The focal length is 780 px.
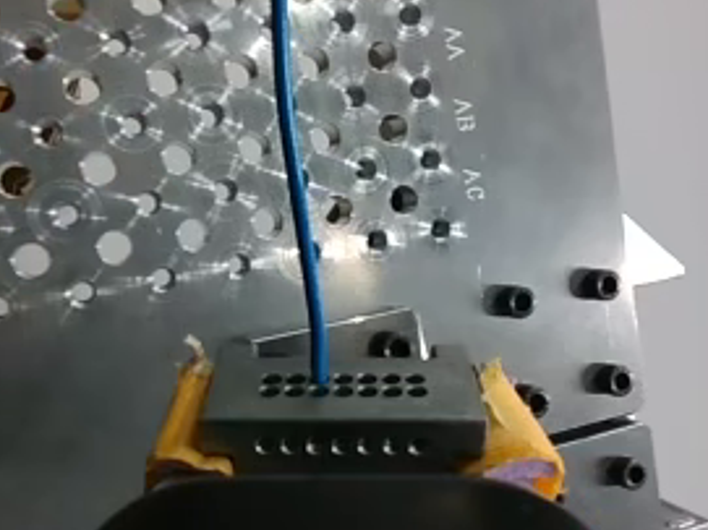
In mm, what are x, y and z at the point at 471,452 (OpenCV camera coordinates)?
(17, 27, 112)

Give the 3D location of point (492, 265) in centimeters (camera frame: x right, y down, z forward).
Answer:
(4.1, 0.0, 23.2)

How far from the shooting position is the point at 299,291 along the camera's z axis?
21.3cm

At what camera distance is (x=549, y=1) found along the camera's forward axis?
0.235 metres

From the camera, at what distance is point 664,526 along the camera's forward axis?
0.253 meters

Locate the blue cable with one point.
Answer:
(291, 142)

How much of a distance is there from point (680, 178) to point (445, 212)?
11.6cm

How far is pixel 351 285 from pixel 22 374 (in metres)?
0.088

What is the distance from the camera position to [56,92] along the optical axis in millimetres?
190

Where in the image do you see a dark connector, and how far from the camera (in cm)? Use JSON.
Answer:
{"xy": [346, 403], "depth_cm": 11.3}

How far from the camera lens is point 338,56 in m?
0.214

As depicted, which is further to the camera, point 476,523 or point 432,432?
point 432,432

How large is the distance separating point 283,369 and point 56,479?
0.102 m

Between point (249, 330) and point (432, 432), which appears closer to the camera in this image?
point (432, 432)

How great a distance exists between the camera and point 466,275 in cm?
22.9

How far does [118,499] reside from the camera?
19.9 cm

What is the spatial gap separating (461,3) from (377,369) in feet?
0.457

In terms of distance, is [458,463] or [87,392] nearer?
[458,463]

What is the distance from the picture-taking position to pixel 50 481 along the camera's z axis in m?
0.193
